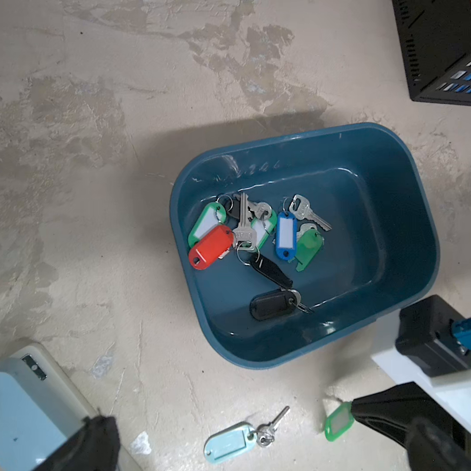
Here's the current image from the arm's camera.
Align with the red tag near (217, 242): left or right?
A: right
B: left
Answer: B
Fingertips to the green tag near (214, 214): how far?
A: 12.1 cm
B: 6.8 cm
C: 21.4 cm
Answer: C
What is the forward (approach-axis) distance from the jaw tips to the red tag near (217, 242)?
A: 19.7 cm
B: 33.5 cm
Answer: A
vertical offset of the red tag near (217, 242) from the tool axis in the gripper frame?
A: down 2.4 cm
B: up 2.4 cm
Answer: A
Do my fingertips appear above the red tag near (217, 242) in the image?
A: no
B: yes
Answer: A
